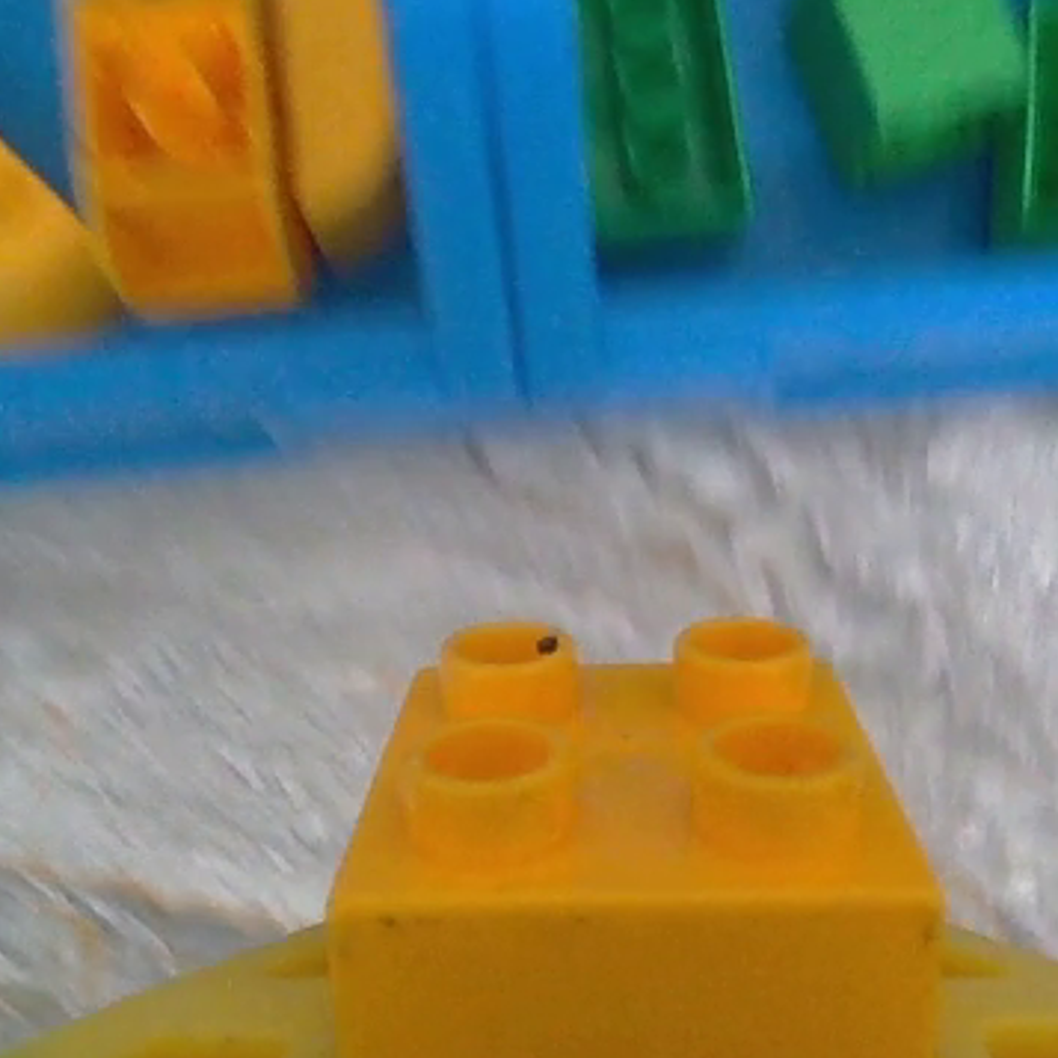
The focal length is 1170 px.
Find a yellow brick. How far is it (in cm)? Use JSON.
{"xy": [638, 902], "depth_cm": 5.9}
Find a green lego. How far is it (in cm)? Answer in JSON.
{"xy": [659, 81], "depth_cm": 22.3}
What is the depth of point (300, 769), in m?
0.232
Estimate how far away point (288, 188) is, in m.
0.210
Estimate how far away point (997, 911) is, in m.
0.235
